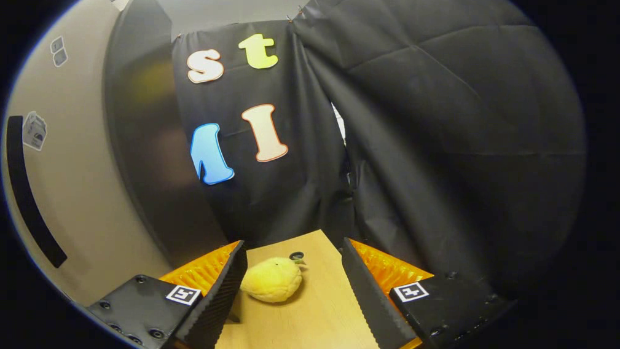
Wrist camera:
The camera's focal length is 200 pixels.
<question>Tell me the distance between the camera and pixel (457, 150). Report lengths in millimeters. Number only.</question>
<answer>420</answer>
<question>what's the real distance pixel (284, 25) to pixel (430, 211)
Report lengths in millimeters. Number only.</question>
<answer>1410</answer>
<question>In the actual world, pixel (164, 120) is how far from pixel (332, 258) (millimeters)? Number only.</question>
<answer>703</answer>
<question>What's the camera depth reading for pixel (430, 211) (millimeters)? Number only.</question>
<answer>548</answer>
<question>Estimate how far from the lens pixel (164, 120) is. Report lengths in millimeters. Number only.</question>
<answer>355</answer>
<question>Estimate the depth separation of pixel (378, 195) relative to pixel (332, 258). Report lengths in millimeters. Number only.</question>
<answer>181</answer>
<question>Could you estimate how far pixel (284, 25) is from the camera (millimeters)? Number only.</question>
<answer>922</answer>
<question>What's the z-distance of pixel (307, 257) from the camera (millimeters)? Number only.</question>
<answer>677</answer>
